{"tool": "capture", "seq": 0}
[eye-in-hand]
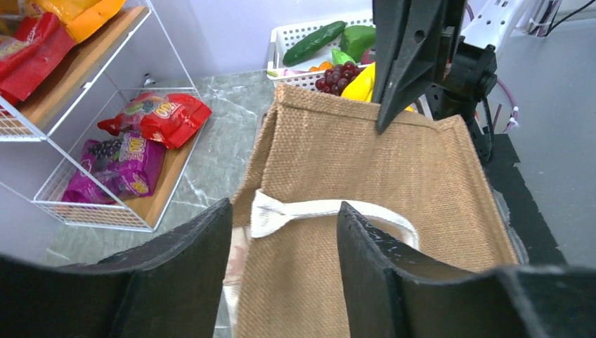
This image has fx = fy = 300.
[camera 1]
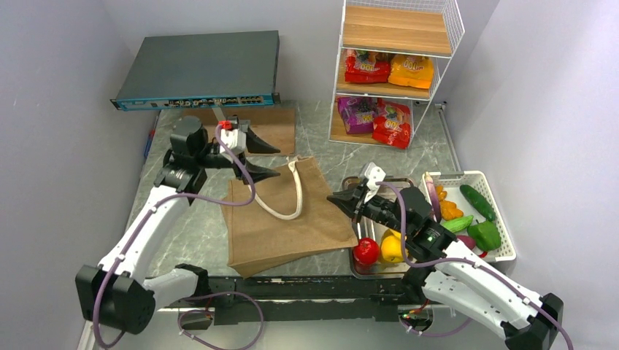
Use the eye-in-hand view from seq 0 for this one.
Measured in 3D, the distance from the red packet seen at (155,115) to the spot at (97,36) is 15.6 cm.
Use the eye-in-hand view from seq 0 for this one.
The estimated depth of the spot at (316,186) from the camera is 23.0 cm.
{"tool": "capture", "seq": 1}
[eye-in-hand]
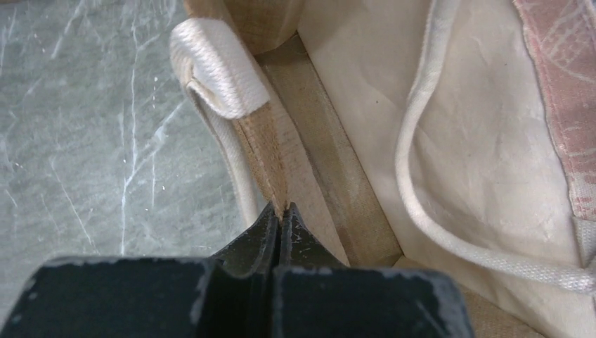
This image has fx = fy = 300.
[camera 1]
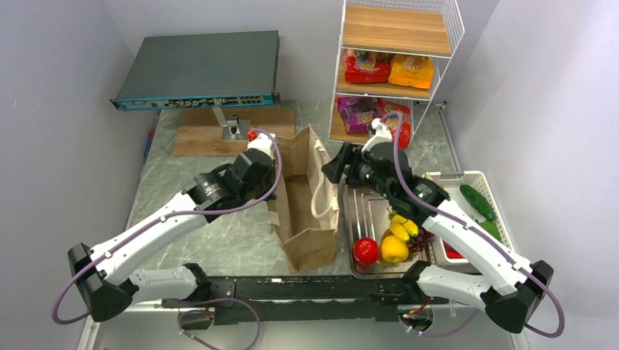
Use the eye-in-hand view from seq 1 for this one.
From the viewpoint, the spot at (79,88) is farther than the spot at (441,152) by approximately 8.4 cm.
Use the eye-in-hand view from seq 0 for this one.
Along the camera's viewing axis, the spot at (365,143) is 25.4 cm out.
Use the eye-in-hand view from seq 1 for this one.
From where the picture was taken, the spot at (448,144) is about 22.6 cm away.
